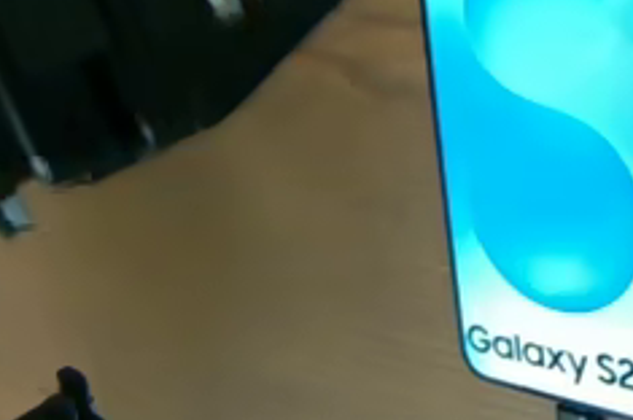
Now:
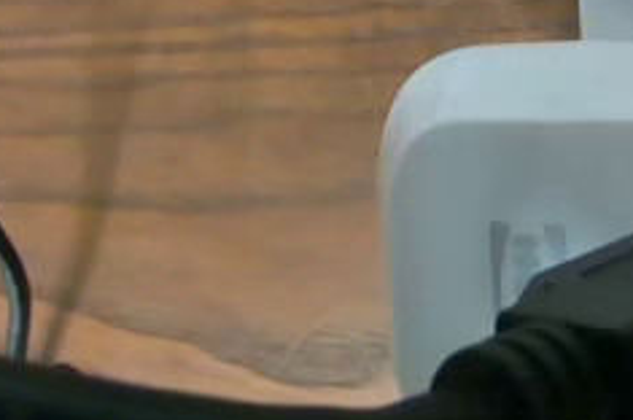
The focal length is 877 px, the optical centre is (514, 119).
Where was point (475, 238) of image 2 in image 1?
out of view
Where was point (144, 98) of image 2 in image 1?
out of view
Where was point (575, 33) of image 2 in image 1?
out of view
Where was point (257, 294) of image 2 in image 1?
out of view
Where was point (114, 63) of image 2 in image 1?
out of view
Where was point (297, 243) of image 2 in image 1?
out of view
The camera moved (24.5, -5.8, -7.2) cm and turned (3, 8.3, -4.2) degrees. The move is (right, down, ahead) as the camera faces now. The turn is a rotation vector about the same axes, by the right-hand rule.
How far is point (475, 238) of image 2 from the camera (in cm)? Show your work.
Same point in image 1: out of view, so can't triangulate
Depth by eye ≈ 9.0 cm
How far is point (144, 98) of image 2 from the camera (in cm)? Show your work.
Same point in image 1: out of view, so can't triangulate
Depth by eye ≈ 19.6 cm
